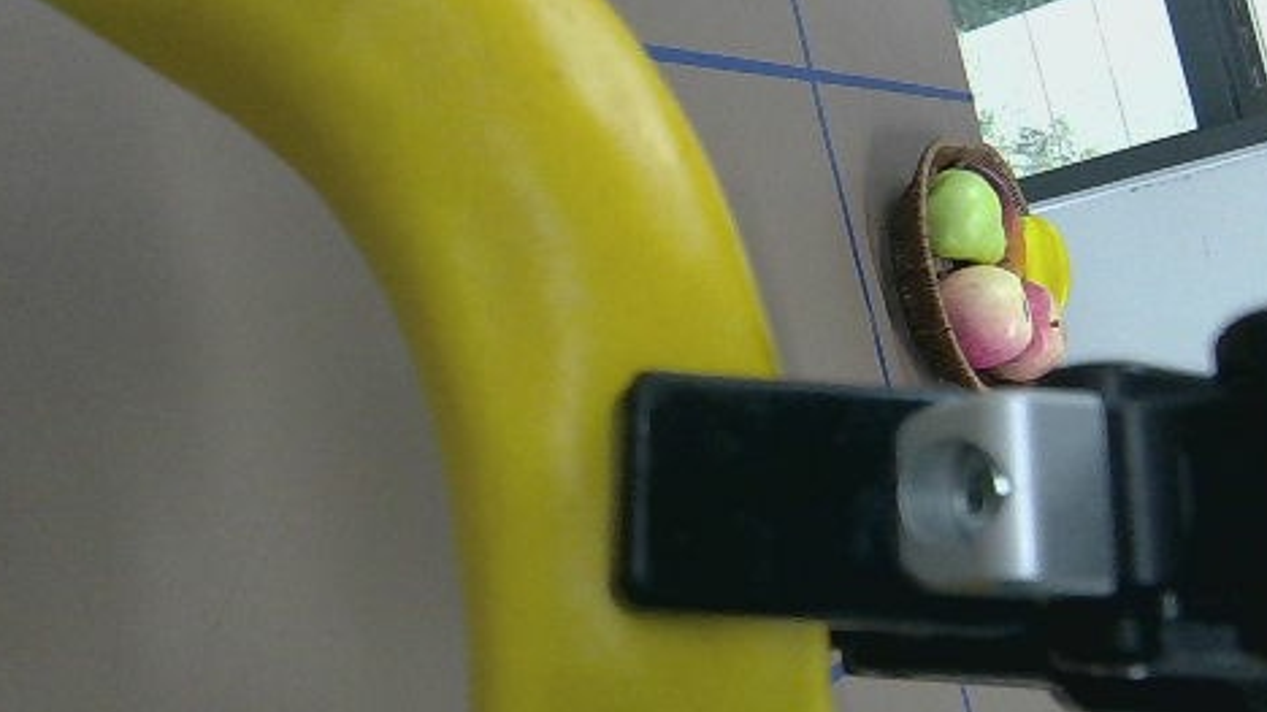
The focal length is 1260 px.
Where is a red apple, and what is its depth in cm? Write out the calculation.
Position in the image: (989, 315)
Edges: (971, 267), (1008, 360)
Span in pixels = sqrt((1008 - 971)**2 + (360 - 267)**2) = 100 px
Actual span ~ 7.7 cm
Distance = focal length * actual span / span in pixels = 1260 * 7.7 / 100 = 97.0 cm
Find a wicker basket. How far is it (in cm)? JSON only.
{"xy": [916, 266], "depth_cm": 97.6}
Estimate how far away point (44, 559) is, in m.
0.387
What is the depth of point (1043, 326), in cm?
101.0
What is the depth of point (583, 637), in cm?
12.1
